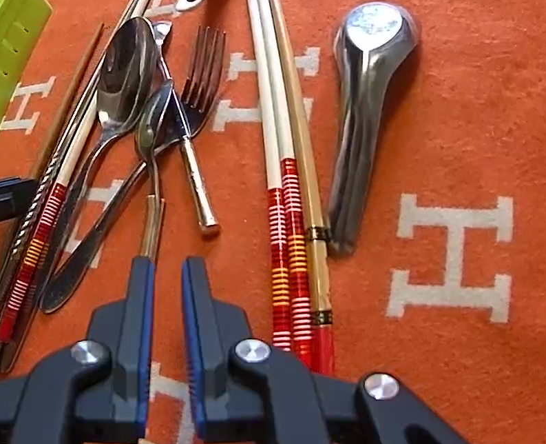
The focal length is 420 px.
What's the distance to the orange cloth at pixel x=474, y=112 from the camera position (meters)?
0.156 m
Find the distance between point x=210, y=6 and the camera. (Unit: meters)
0.215 m
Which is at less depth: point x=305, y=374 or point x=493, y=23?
point x=305, y=374
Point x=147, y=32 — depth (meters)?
0.193 m
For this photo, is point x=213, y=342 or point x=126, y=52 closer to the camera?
point x=213, y=342
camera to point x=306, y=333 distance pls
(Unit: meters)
0.145 m
